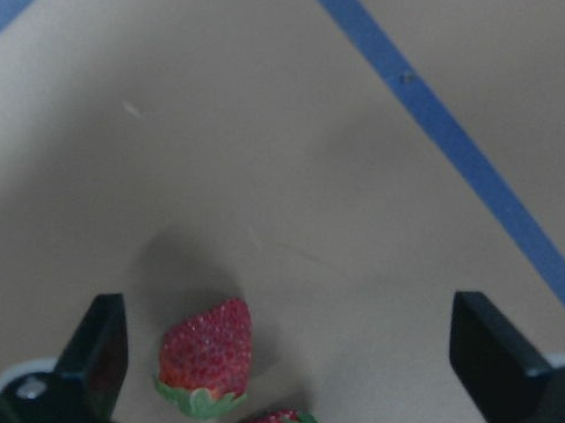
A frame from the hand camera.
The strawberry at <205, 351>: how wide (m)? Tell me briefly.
0.029 meters or so.
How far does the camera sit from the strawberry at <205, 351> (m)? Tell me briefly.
Close to 0.171 meters.
